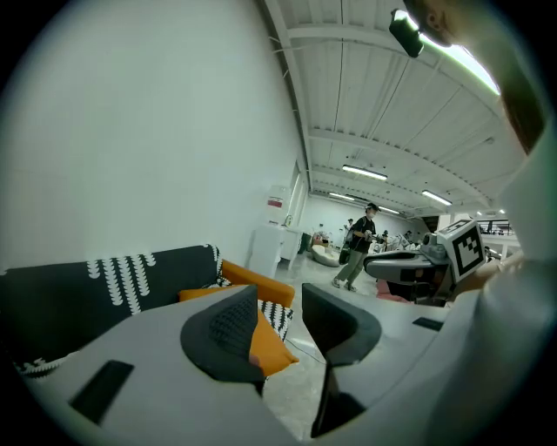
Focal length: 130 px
Comparing the point at x=158, y=214 and the point at x=186, y=185, the more distant object is the point at x=186, y=185.
